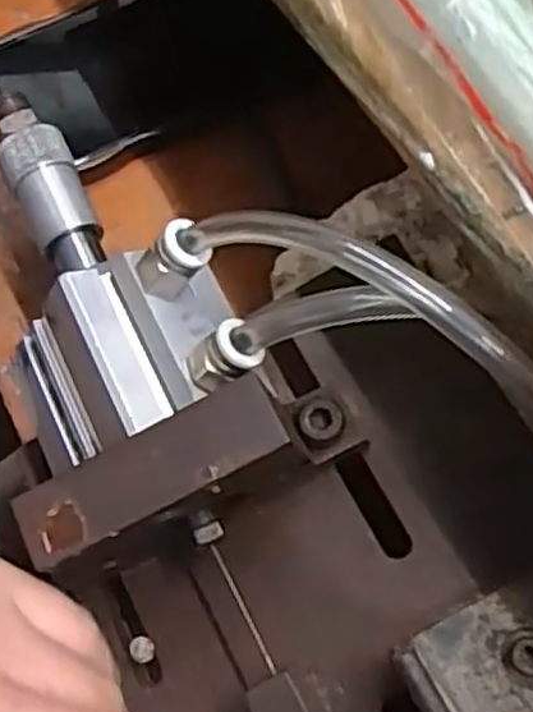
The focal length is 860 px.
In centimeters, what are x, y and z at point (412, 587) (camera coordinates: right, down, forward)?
(4.0, 6.6, 26.1)

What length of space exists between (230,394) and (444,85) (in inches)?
3.50

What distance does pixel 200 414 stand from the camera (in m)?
0.210

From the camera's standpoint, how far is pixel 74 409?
0.801 feet

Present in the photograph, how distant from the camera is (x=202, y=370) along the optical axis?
0.223m

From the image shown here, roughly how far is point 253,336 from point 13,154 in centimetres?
11.1

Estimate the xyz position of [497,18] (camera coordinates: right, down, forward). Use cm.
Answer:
(5.2, -7.8, 20.4)

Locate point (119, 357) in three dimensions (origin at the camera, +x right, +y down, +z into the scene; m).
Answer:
(-0.039, 0.000, 0.225)

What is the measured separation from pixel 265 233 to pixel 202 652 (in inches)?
5.26

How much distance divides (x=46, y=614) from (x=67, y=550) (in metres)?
0.018

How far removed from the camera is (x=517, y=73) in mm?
200

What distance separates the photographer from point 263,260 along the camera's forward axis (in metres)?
0.252

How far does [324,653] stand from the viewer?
260mm

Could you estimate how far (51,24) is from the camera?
1.216ft

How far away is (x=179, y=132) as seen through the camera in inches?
14.06

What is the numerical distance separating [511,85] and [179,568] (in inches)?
6.63

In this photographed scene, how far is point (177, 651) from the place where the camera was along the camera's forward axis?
0.267 meters

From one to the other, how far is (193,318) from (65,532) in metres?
0.068
